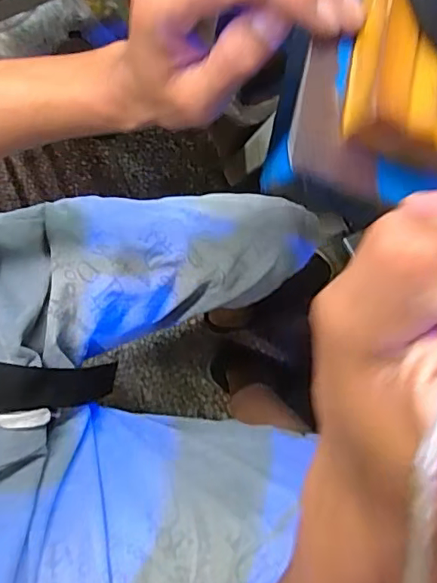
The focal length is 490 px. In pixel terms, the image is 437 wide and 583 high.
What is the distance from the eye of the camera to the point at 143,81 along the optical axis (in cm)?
22.8

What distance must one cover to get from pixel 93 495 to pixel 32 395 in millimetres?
108

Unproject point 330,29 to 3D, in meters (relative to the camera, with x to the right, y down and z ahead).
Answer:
(0.047, -0.108, 0.184)

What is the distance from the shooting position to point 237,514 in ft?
1.669

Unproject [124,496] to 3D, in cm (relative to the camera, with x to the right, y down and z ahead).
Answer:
(-8.6, 15.6, 50.0)

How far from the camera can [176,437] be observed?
53.9 centimetres

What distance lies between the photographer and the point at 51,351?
45.1 centimetres

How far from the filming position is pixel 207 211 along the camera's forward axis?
514 mm

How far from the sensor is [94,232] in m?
0.465

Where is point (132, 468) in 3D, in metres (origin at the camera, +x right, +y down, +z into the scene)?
(-0.082, 0.139, 0.513)

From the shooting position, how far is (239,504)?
1.677 feet

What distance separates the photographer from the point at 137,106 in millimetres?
259

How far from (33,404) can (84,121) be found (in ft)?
0.836

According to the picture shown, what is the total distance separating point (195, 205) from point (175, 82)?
308 millimetres

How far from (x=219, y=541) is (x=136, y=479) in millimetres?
81

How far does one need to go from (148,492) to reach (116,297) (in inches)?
6.49

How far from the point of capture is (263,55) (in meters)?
0.196
